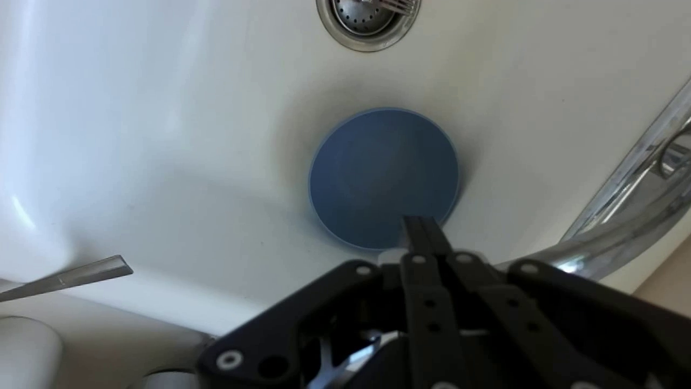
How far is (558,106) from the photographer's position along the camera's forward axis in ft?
1.266

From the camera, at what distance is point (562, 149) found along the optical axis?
36.9 cm

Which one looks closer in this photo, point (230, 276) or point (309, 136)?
point (230, 276)

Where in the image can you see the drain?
(362, 19)

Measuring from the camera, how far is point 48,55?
26.2 cm

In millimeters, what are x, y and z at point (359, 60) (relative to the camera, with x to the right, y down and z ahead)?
(13, -156, 453)

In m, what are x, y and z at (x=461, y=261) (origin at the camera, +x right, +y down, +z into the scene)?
(0.036, 0.021, 0.125)

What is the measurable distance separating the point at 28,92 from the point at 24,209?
89 millimetres

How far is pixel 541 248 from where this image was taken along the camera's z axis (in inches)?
14.22

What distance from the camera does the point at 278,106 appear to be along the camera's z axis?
461 mm

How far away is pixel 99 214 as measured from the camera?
34.1 centimetres

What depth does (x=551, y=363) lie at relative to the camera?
2.97 inches

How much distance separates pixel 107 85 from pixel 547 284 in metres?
0.390

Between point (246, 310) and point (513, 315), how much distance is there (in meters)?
0.296

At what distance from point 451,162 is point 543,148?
0.309 feet

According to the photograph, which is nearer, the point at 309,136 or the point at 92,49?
the point at 92,49

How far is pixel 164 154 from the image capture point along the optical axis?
0.442 metres

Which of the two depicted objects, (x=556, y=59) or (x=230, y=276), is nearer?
(x=230, y=276)

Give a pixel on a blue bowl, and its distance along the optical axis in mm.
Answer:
(385, 175), 491 mm
